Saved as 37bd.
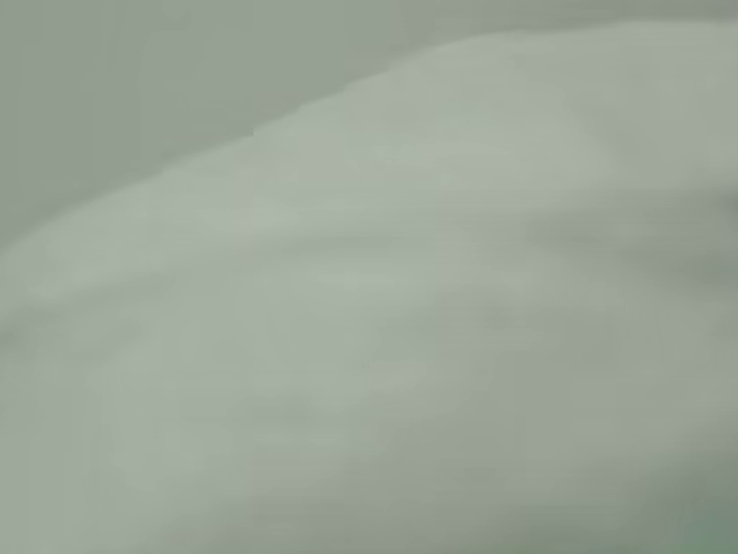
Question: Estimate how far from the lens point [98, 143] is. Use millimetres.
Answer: 632 millimeters

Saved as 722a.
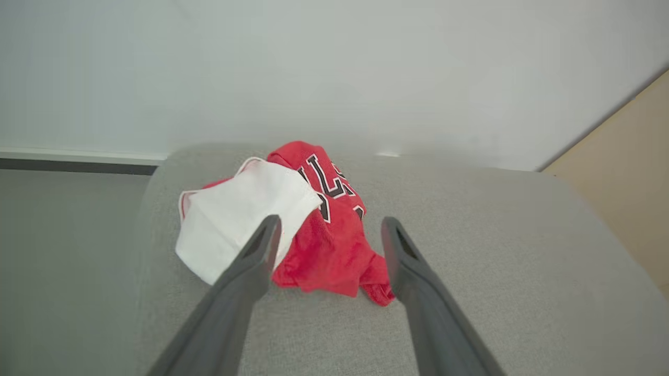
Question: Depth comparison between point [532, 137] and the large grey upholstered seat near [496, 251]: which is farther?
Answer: point [532, 137]

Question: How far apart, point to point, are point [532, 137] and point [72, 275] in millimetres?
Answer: 1180 millimeters

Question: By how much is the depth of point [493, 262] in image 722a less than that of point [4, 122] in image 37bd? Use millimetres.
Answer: 254 millimeters

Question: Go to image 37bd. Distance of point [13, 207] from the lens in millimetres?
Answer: 624 millimeters

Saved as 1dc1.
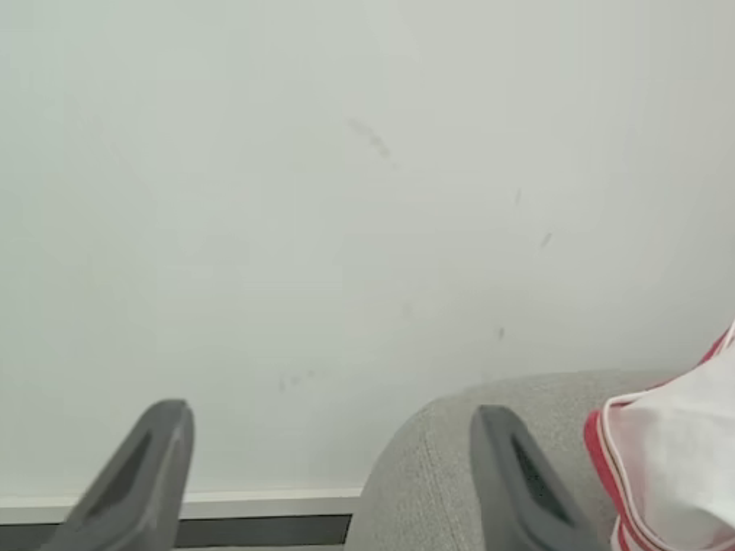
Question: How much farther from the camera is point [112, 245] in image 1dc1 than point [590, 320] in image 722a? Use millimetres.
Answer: 265 millimeters

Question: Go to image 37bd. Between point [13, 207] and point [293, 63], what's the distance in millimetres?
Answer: 290 millimeters

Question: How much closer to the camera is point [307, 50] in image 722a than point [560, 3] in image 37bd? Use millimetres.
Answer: 196 millimeters

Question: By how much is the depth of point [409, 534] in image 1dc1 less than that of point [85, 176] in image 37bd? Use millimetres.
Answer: 293 millimeters

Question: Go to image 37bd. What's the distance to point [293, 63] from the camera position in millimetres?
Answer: 651 millimeters

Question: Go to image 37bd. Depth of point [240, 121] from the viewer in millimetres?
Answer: 647 millimeters

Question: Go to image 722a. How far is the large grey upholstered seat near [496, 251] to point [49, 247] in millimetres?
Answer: 872 millimeters

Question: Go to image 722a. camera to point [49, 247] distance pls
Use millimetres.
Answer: 525 millimeters

